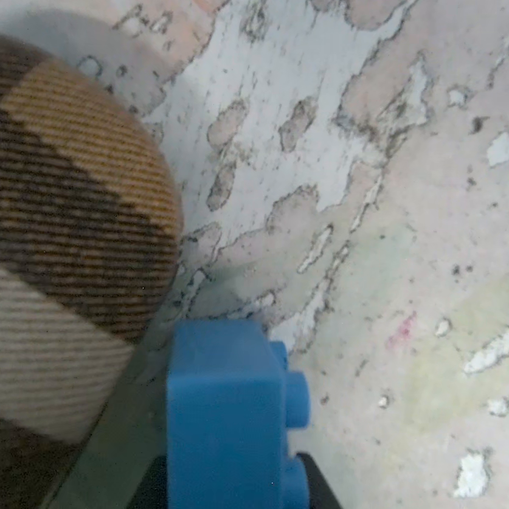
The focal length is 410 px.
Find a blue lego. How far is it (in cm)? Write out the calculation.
Position in the image: (238, 484)
Edges: (167, 444), (287, 444)
Size in pixels = 287 - 167 = 120 px
Actual size: about 2.0 cm
Depth = focal length * actual size / size in pixels = 410 * 2.0 / 120 = 6.8 cm
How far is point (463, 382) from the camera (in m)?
0.100
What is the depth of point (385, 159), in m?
0.093
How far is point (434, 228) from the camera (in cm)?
9.6
